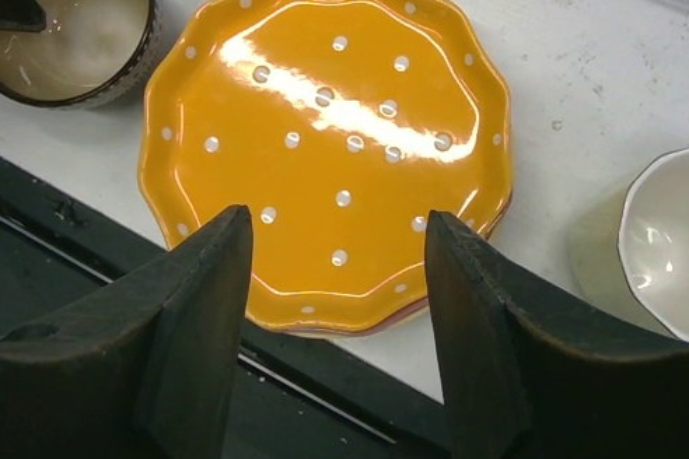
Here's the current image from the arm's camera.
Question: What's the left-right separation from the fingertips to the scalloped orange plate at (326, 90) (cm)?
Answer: About 0.8cm to the left, I think.

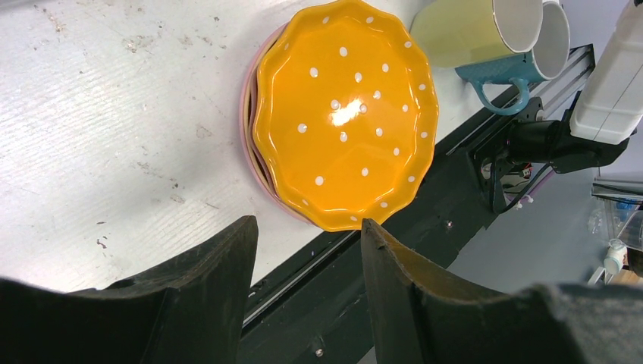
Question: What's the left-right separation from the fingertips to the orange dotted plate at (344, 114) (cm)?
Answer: About 2.5cm to the right, I think.

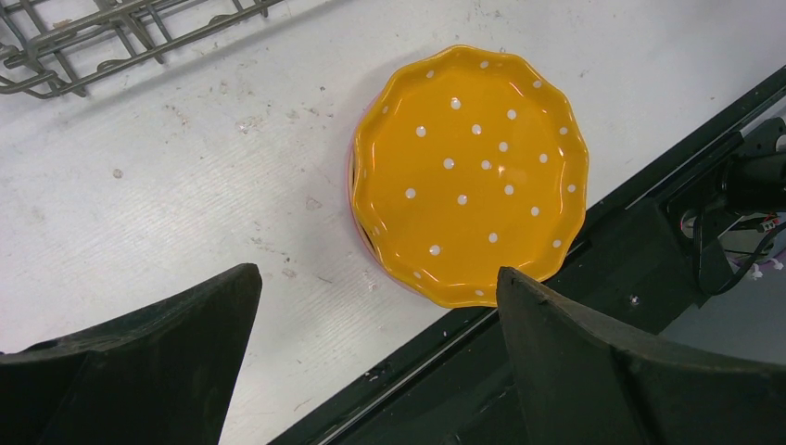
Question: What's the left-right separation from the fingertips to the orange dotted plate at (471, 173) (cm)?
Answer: About 6.6cm to the right, I think.

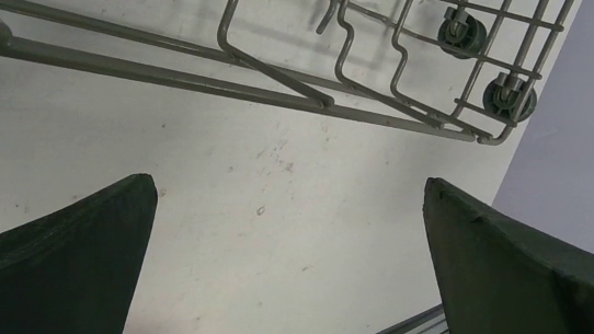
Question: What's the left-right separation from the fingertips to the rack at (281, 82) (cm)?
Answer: About 0.9cm to the left, I think.

